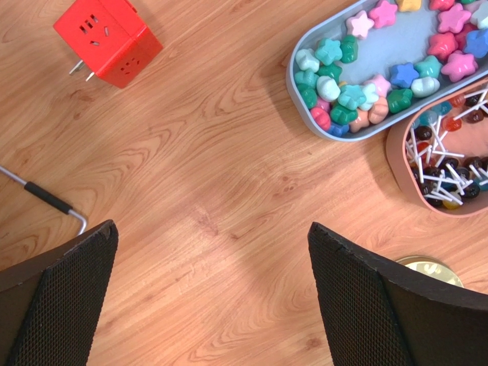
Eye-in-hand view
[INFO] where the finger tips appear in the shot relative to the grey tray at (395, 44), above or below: Below
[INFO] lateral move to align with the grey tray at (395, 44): Right 17 centimetres
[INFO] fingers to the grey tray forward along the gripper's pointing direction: 21 centimetres
